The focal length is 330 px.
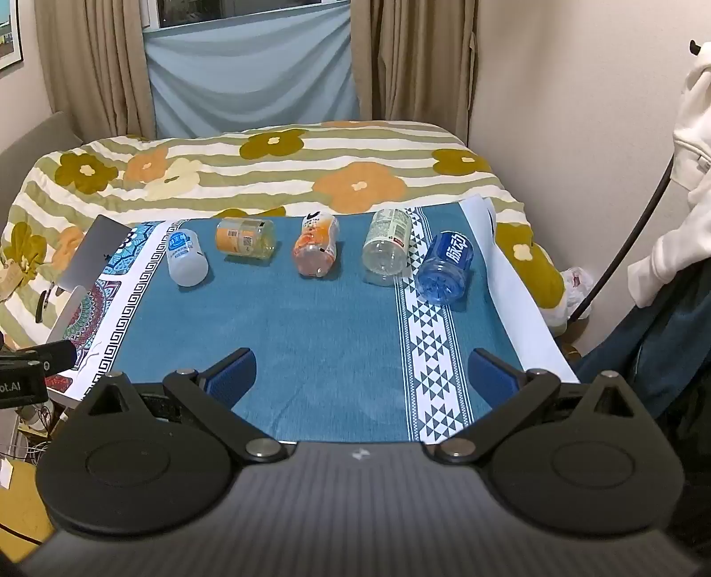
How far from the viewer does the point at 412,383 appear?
357mm

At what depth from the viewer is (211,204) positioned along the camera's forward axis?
96.8cm

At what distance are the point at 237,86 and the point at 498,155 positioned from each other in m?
1.331

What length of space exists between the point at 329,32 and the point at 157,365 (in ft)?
5.341

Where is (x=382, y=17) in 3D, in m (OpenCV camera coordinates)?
(0.108, -1.169, 1.188)

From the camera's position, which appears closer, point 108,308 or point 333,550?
point 333,550

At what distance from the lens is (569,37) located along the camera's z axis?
0.640m

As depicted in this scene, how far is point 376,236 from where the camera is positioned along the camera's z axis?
448 millimetres

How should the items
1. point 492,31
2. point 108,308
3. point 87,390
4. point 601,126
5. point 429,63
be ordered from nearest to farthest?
point 87,390 → point 108,308 → point 601,126 → point 492,31 → point 429,63

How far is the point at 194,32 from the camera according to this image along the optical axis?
1.193 meters

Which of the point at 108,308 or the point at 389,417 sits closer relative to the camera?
the point at 389,417

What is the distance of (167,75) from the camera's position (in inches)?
51.83

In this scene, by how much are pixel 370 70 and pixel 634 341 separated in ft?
5.065

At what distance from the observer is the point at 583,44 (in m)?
0.599

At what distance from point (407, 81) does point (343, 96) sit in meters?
0.356

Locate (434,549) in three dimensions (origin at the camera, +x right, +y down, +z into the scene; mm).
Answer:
(10, 36, 31)

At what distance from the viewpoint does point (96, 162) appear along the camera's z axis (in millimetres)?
1096

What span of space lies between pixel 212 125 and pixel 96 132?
70.8 cm

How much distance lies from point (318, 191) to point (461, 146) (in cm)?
65.6

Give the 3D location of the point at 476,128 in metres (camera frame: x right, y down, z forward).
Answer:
(0.560, -0.690, 1.408)

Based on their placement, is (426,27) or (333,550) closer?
(333,550)

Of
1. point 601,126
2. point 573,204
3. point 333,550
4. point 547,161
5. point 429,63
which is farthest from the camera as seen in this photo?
point 429,63

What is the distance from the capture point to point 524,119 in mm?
1005
